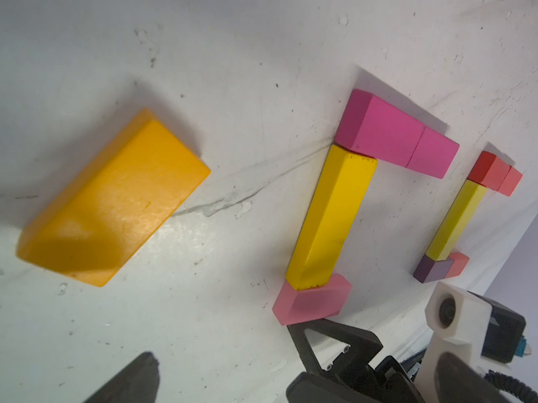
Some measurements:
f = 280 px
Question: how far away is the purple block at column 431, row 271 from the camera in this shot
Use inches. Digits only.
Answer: 12.4

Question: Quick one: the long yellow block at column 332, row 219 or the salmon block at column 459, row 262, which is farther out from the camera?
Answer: salmon block

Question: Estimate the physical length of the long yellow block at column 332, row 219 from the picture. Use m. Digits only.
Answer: 0.090

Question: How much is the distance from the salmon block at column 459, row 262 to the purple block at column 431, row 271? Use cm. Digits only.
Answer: 7.3

